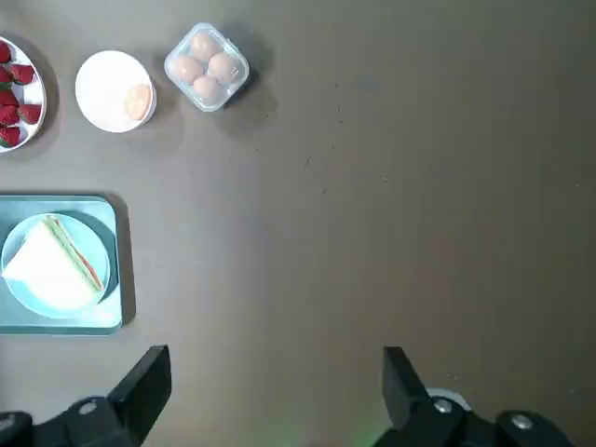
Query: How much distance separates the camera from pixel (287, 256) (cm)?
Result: 62.5 cm
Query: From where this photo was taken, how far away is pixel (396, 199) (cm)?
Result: 60.4 cm
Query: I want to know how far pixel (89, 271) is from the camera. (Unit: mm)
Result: 606 mm
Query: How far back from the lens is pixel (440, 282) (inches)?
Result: 24.7 in
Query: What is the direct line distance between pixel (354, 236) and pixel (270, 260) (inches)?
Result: 5.9 in
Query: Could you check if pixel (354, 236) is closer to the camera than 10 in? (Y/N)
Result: N
